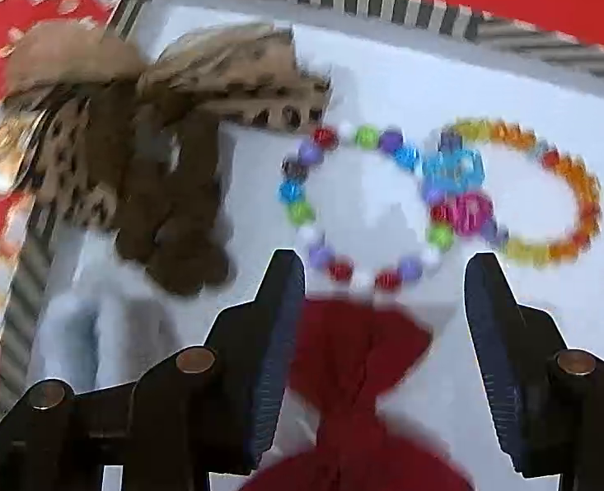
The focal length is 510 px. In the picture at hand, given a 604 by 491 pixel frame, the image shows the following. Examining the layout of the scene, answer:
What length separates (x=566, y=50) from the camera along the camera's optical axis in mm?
174

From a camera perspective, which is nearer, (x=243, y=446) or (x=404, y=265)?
(x=243, y=446)

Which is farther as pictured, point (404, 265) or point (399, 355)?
point (404, 265)

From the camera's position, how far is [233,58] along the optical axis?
0.596ft

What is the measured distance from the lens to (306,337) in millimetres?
183

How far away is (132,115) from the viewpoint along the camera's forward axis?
0.590ft

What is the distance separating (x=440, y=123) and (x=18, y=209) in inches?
7.79

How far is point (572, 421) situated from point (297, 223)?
14.3cm

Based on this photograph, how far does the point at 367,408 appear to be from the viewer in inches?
6.77

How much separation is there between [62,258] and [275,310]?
0.442ft

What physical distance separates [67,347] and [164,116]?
91 millimetres

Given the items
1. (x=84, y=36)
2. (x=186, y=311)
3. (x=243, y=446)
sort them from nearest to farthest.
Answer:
(x=243, y=446) → (x=84, y=36) → (x=186, y=311)

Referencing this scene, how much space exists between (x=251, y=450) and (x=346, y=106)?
16.1cm

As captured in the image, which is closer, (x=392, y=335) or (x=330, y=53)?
(x=392, y=335)

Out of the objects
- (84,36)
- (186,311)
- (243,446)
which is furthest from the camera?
(186,311)

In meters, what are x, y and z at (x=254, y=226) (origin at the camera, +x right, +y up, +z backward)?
(-0.019, 0.007, -0.203)

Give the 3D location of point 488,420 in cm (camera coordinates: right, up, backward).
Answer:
(7.0, -7.2, -18.4)

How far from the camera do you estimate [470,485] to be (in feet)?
0.52

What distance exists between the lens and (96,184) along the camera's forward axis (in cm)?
19.0

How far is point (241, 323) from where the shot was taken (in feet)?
0.32

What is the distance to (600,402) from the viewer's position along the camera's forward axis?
0.07 meters

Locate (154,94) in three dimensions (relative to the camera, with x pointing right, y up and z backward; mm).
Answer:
(-57, 54, -179)

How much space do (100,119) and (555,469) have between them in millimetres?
177
